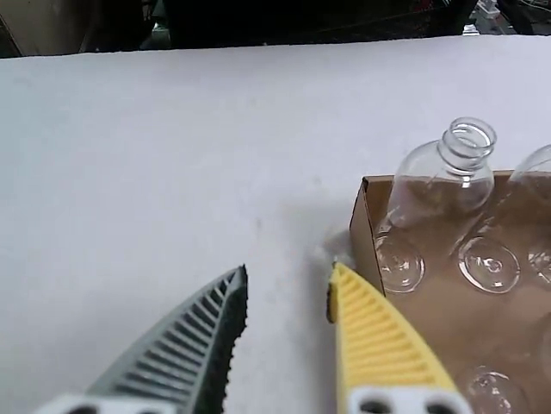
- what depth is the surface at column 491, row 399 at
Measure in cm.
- ~19.9 centimetres.
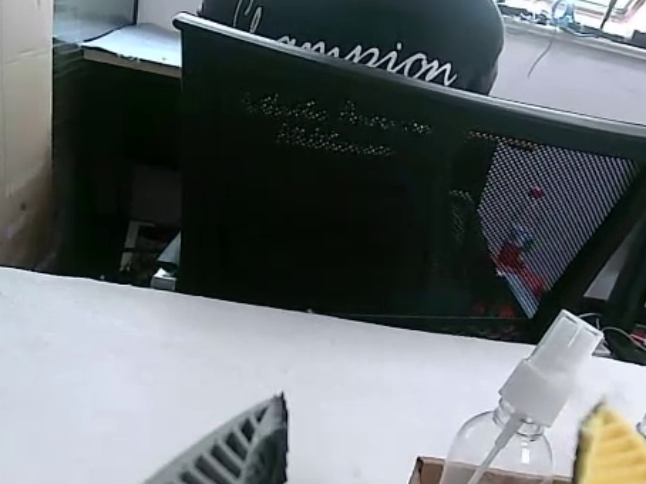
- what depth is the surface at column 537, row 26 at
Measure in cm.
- ~217.8 centimetres.
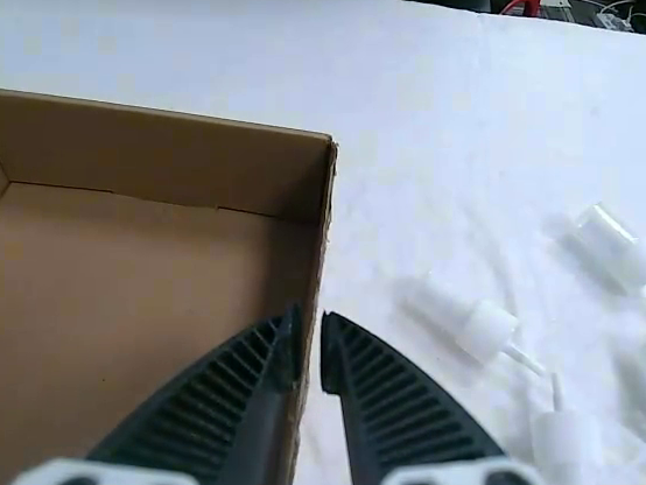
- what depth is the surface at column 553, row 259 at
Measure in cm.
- ~25.1 centimetres.
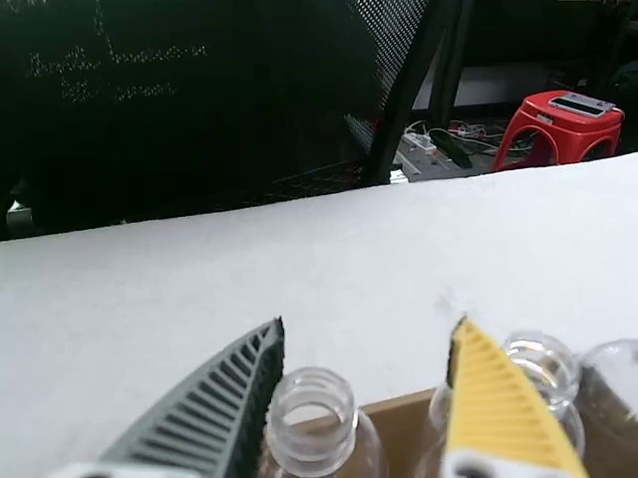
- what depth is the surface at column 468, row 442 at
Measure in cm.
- ~8.2 centimetres.
